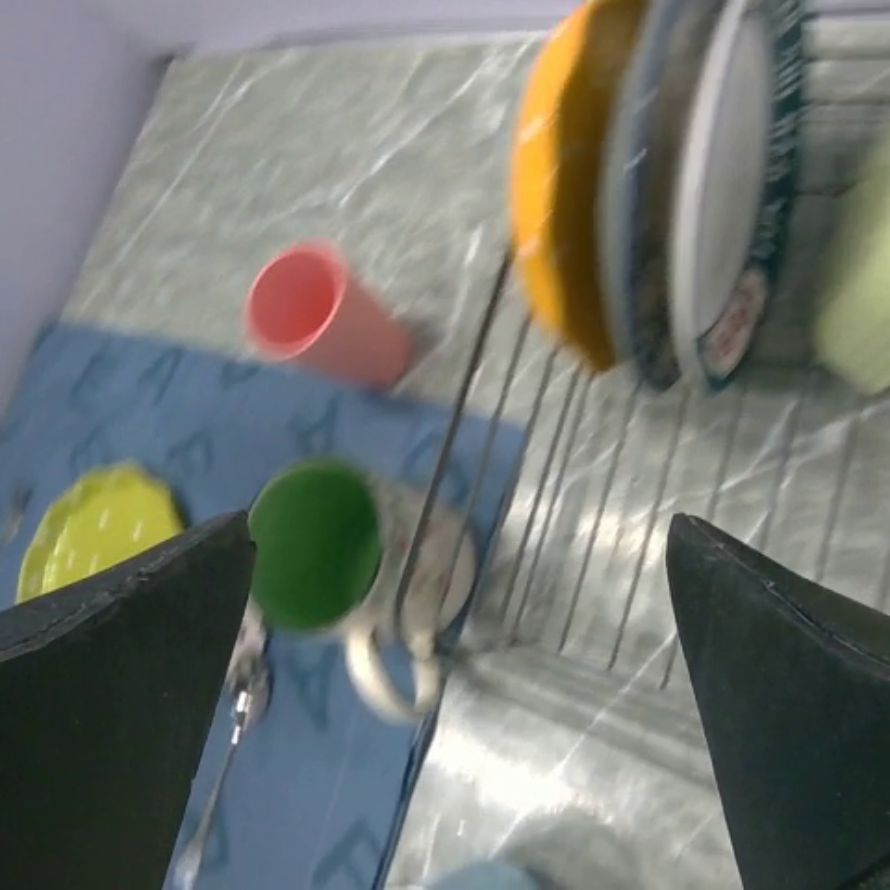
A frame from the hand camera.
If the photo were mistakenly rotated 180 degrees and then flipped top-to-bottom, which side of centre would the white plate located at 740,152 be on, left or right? Left.
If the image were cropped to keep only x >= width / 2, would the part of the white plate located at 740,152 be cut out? No.
